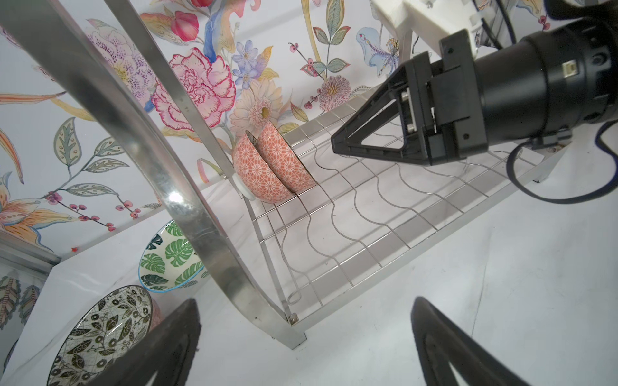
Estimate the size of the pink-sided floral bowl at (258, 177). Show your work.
Physical size: about 9.3 cm
Edges: (235, 146), (278, 202)
Size in pixels = sqrt((278 - 235)^2 + (202 - 146)^2) = 71 px
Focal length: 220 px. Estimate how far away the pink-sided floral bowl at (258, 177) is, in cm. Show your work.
Distance = focal length * physical size / size in pixels = 220 * 9.3 / 71 = 28.8 cm
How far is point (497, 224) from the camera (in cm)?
27.4
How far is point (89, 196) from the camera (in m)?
0.44
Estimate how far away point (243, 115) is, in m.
0.47
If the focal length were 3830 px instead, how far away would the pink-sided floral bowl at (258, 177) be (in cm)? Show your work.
Distance = focal length * physical size / size in pixels = 3830 * 9.3 / 71 = 501.7 cm
